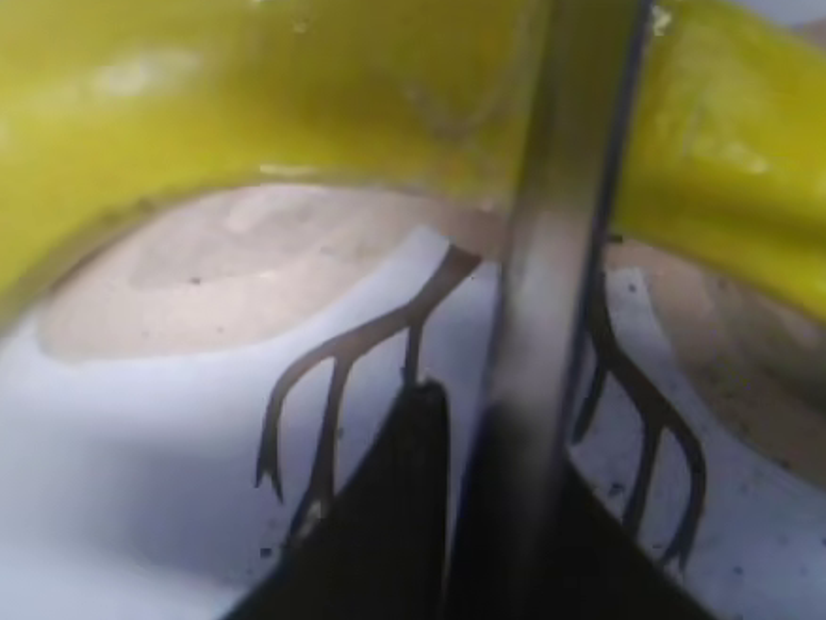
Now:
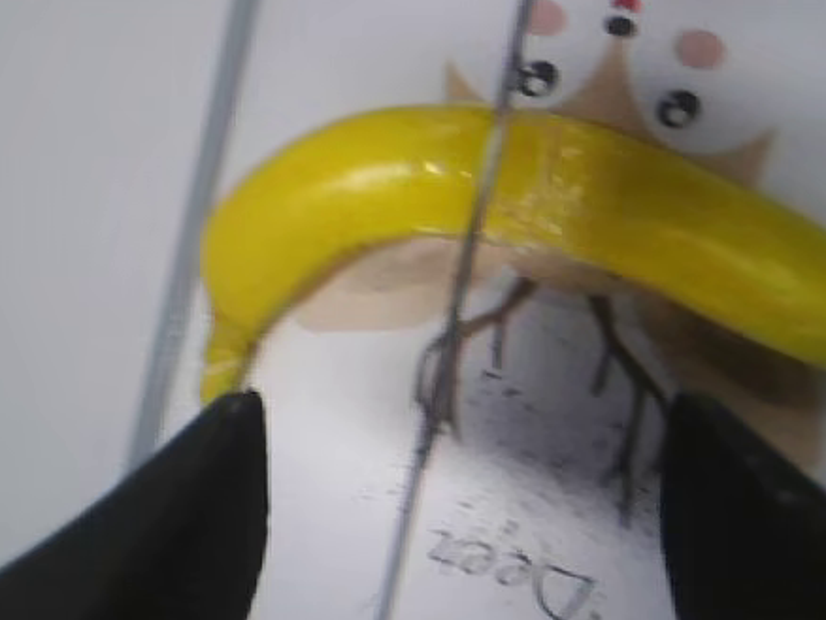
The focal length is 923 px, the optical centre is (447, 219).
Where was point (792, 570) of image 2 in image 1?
on the gripper
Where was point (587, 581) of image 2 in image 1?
out of view
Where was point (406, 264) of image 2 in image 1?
[240, 231]
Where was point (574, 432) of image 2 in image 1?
hidden
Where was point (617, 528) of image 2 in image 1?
out of view
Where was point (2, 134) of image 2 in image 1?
out of view
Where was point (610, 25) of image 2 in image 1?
out of view
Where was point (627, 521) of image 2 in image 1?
out of view
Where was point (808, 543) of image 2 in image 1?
on the gripper
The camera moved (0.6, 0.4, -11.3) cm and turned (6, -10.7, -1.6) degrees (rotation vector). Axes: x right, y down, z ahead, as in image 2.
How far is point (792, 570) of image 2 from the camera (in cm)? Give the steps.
Match in image 1: it moves with the camera, so can't triangulate
Depth ≈ 8.1 cm
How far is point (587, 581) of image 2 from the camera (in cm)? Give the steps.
Match in image 1: out of view, so can't triangulate
Depth ≈ 24.6 cm
